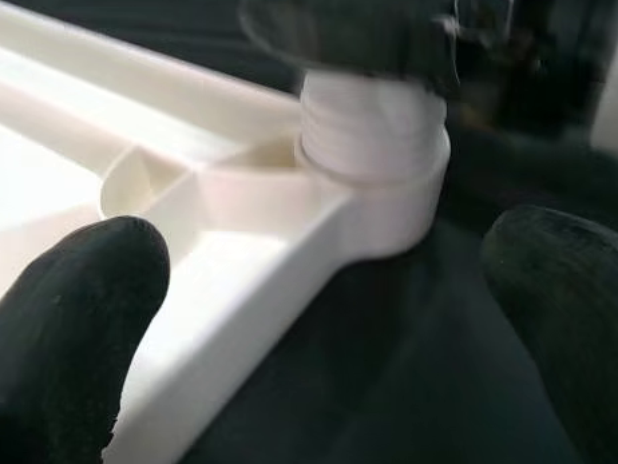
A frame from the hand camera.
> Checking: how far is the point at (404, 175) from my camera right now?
The depth is 19.9 cm.
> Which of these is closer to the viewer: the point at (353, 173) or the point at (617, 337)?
The point at (617, 337), by the look of it.
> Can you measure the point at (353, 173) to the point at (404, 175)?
Somewhere around 1.9 cm.
